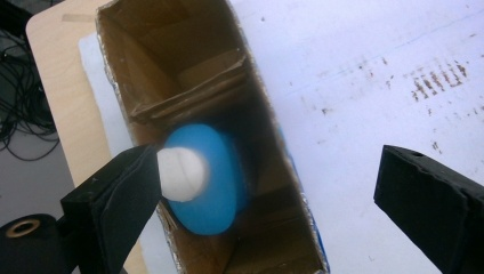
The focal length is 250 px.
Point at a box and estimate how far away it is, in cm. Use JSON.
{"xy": [182, 71], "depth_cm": 34.9}
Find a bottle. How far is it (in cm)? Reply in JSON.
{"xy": [203, 190], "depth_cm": 16.0}
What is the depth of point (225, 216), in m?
0.18
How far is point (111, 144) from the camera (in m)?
0.37
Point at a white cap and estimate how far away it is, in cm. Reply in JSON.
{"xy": [182, 163], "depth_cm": 14.5}
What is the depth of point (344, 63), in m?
0.33
